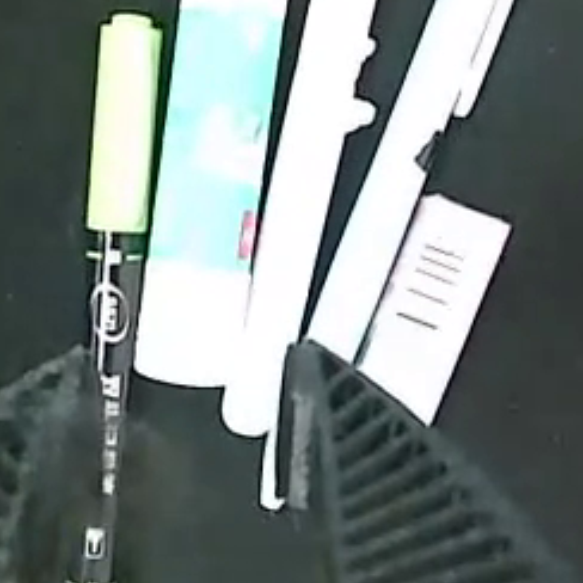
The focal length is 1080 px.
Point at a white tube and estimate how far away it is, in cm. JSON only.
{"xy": [209, 161], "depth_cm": 19.9}
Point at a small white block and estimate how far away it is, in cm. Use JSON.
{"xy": [436, 292], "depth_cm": 21.9}
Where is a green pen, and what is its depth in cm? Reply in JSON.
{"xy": [106, 330], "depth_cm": 20.7}
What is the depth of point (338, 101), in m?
0.203
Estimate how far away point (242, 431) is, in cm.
21.2
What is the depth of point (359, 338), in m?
0.214
